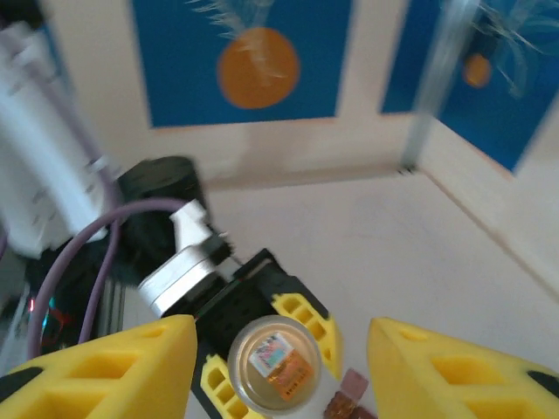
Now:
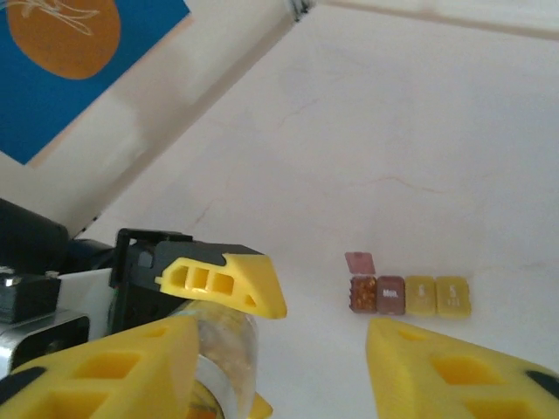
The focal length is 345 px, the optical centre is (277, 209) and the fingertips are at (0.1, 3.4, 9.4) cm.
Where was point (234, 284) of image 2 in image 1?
[325, 336]
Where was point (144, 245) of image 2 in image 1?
[275, 268]
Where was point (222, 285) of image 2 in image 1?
[315, 330]
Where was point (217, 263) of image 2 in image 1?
[322, 315]
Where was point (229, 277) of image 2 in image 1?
[323, 329]
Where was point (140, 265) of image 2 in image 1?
[270, 280]
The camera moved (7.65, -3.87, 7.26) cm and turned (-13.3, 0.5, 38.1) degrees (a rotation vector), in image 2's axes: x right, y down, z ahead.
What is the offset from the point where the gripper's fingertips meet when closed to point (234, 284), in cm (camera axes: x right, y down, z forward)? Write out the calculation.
Match in image 1: (325, 336)
Lens distortion: small
Corrected for the turn = (325, 336) rotated by (13.3, -0.5, -38.1) degrees = (360, 204)
Shift in x = 360 - 234 = 126 px
Pixels from centre = 360 - 277 = 83 px
Depth = (focal length × move right - pixels from centre × move ahead) / shift = (345 × 7.65 - 83 × 7.26) / 126 = (2639.25 - 602.58) / 126 = 2036.67 / 126 = 16.2 cm
Right of the camera = (x - centre x) × depth / focal length = (234 - 277) × 16.2 / 345 = -2.0 cm
Down from the camera = (y - centre y) × depth / focal length = (284 - 209) × 16.2 / 345 = 3.5 cm
Offset = (right, down, depth) - fingertips = (-2.0, 3.5, 16.2) - (0.1, 3.4, 9.4) = (-2.1, 0.1, 6.8) cm
Would closing now pinch that exact spot? no
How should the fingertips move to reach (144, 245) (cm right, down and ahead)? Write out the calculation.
Match in image 1: (275, 268)
Lens distortion: small
Corrected for the turn = (275, 268) rotated by (13.3, -0.5, -38.1) degrees = (283, 183)
Shift in x = 283 - 144 = 139 px
Pixels from centre = 283 - 277 = 6 px
Depth = (focal length × move right - pixels from centre × move ahead) / shift = (345 × 7.65 - 6 × 7.26) / 139 = (2639.25 - 43.56) / 139 = 2595.69 / 139 = 18.7 cm
Right of the camera = (x - centre x) × depth / focal length = (144 - 277) × 18.7 / 345 = -7.2 cm
Down from the camera = (y - centre y) × depth / focal length = (245 - 209) × 18.7 / 345 = 2.0 cm
Offset = (right, down, depth) - fingertips = (-7.2, 2.0, 18.7) - (0.1, 3.4, 9.4) = (-7.3, -1.4, 9.3) cm
Would closing now pinch that exact spot? no
